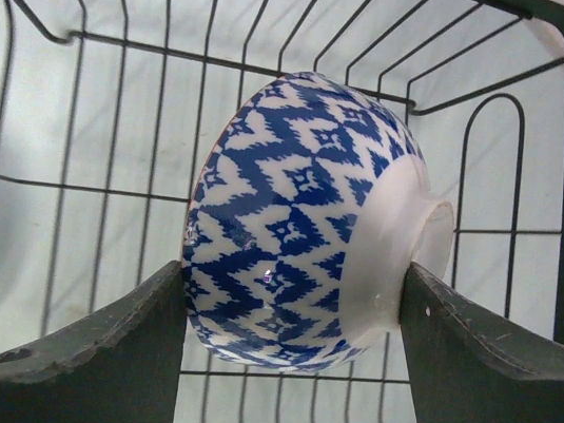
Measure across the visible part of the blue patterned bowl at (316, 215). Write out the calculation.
Real span: about 7.4 cm
Edge pixels: (209, 155), (398, 312)
Apparent span = sqrt((398 - 209)^2 + (312 - 155)^2) = 246 px
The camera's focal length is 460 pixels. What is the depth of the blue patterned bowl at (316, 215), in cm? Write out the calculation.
Depth = focal length * real span / apparent span = 460 * 7.4 / 246 = 13.8 cm
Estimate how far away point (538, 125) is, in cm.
41.6
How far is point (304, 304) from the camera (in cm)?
12.5
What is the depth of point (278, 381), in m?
0.33
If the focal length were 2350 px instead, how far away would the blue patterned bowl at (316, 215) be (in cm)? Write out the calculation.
Depth = focal length * real span / apparent span = 2350 * 7.4 / 246 = 70.7 cm
